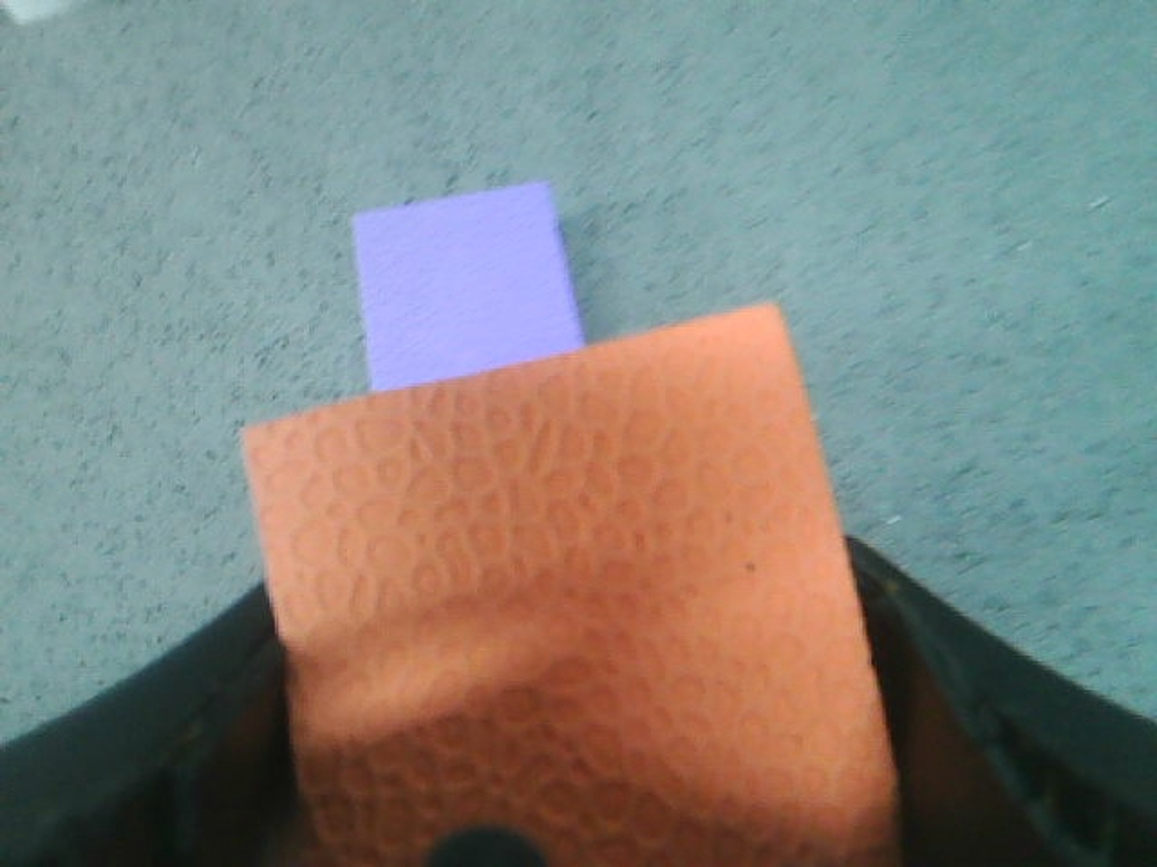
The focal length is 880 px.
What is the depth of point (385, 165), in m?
0.342
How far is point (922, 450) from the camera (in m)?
0.290
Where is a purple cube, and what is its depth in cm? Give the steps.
Location: (467, 279)
Endpoints: (361, 303), (567, 267)
Size in pixels = √((567 - 361)² + (303 - 267)²) = 209 px
Physical size ≈ 6.0 cm
Depth = focal length · physical size / size in pixels = 880 · 6.0 / 209 = 25.3 cm
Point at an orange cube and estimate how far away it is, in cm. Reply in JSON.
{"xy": [563, 598], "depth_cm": 8.9}
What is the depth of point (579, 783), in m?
0.086
